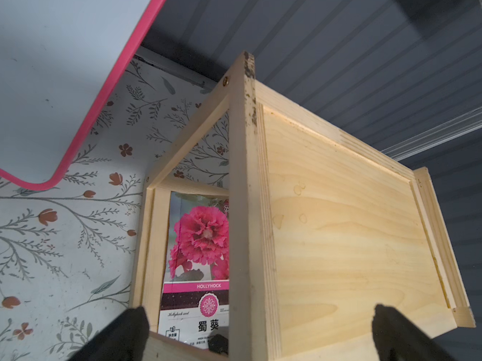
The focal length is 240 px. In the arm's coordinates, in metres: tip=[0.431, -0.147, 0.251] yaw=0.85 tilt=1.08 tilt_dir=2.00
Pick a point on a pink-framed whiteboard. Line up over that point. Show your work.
Pink-framed whiteboard: pixel (28, 39)
Spot straight below the gripper: (245, 318)
Offset right in the image ≈ -0.121 m
Offset up in the image ≈ 0.150 m
Image right, in the arm's axes = (cos(yaw), sin(yaw)) = (cos(0.85), sin(0.85)) = (0.660, 0.751)
Image up, in the arm's axes = (-sin(yaw), cos(yaw)) = (-0.751, 0.660)
Move = offset right × image right + offset up × image up = -0.121 × (0.660, 0.751) + 0.150 × (-0.751, 0.660) = (-0.193, 0.008) m
Goal = tip + move = (0.431, -0.147) + (-0.193, 0.008) = (0.238, -0.139) m
Length of the move = √((-0.193)² + 0.008²) = 0.193 m
Lined up to begin with (within 0.02 m)? 0.193 ≥ 0.02, so no
